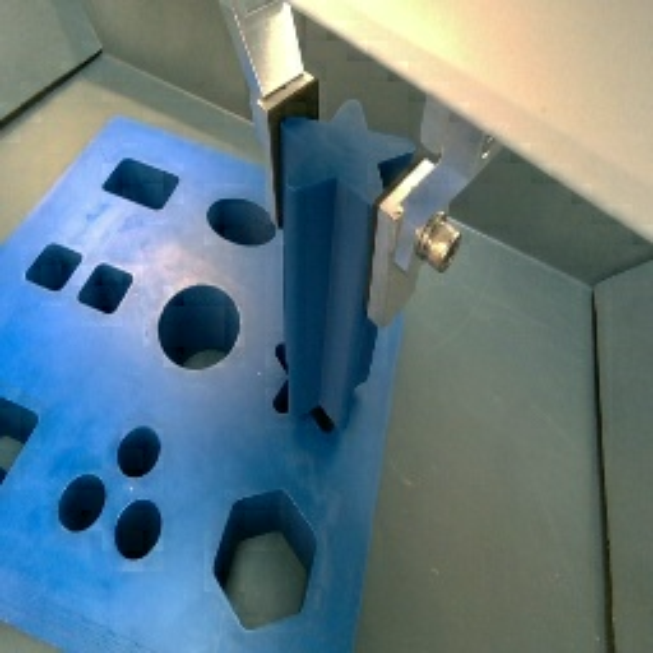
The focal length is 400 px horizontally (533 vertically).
Query: Given 9 centimeters, is the spot at pixel (x=95, y=284) nearer the camera than that? Reply YES or NO.
Result: NO
Query: Who's farther from the camera here, the spot at pixel (x=496, y=358) or the spot at pixel (x=570, y=626)?
Result: The spot at pixel (x=496, y=358)
Query: Depth of the spot at pixel (x=312, y=44) from the viewer?
Result: Around 34.1 centimeters
Query: Could you work out the distance between the spot at pixel (x=570, y=626) and the spot at pixel (x=496, y=358)?
Result: Around 13.2 centimeters
